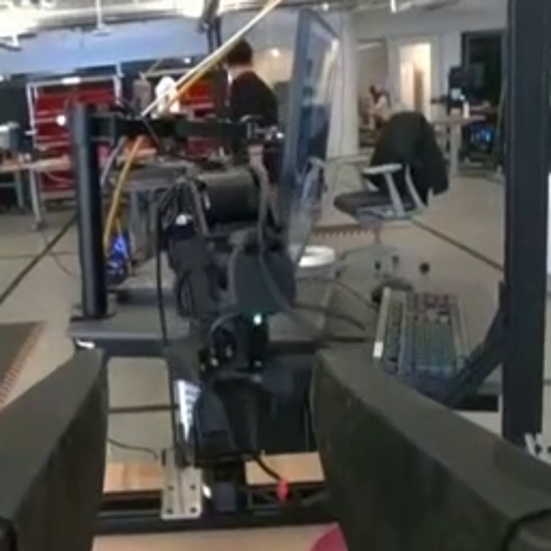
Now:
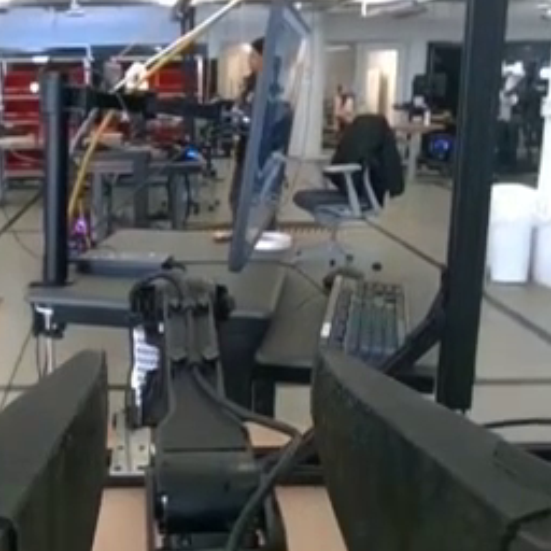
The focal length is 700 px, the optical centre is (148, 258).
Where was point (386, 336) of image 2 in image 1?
[443, 354]
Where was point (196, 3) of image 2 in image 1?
[222, 12]
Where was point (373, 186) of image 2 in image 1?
[415, 185]
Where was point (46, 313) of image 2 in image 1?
[88, 346]
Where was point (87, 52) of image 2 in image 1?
[116, 69]
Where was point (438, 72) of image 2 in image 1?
[474, 62]
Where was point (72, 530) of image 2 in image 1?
on the gripper
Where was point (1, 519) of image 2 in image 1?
on the gripper
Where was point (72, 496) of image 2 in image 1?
on the gripper
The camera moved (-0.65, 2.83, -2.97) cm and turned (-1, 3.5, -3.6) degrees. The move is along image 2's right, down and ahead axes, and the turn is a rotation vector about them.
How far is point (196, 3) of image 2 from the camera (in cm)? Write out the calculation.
Same point in image 1: (222, 12)
Lens distortion: small
Corrected for the turn = (222, 12) rotated by (1, -3.5, 3.6) degrees = (195, 3)
Disparity in x = 195 − 196 = -1 px, too small to triangulate
Depth by eye ≈ 587.3 cm
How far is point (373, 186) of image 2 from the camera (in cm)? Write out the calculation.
Same point in image 1: (415, 185)
Lens distortion: small
Corrected for the turn = (415, 185) rotated by (1, -3.5, 3.6) degrees = (372, 190)
Disparity in y = 190 − 186 = 4 px, too small to triangulate
Depth by eye ≈ 489.0 cm
